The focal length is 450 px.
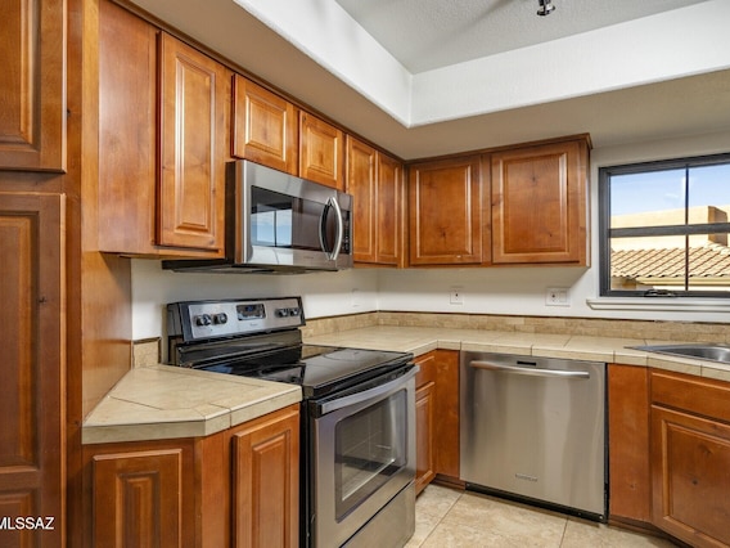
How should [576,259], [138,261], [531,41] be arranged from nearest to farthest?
[138,261], [531,41], [576,259]

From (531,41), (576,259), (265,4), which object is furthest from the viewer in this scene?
(576,259)

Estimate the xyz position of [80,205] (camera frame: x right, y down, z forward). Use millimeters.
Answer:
(-698, -168, 1079)

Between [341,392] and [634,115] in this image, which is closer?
[341,392]

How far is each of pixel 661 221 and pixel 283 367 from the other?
2.27 metres

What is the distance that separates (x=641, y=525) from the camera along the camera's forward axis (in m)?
2.12

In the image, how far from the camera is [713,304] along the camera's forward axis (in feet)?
7.84

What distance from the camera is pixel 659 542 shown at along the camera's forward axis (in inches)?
80.8

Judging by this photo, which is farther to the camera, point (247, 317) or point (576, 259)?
point (576, 259)

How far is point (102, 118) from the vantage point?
123cm

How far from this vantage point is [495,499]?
7.91ft

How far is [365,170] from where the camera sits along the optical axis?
2.56 m

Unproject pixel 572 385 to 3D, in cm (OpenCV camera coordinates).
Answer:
(100, 54, 218)

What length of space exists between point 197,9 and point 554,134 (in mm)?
1888

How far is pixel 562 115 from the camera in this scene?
85.3 inches

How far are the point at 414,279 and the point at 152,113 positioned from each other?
2.18 m

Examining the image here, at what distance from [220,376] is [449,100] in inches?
66.1

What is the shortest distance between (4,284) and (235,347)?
3.21ft

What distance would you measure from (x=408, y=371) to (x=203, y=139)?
1.28 meters

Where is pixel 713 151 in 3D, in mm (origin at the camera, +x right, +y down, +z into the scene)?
(1862, -655, 2431)

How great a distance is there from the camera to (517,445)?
231 centimetres

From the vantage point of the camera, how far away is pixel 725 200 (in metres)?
2.45

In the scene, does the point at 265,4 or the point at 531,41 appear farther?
the point at 531,41
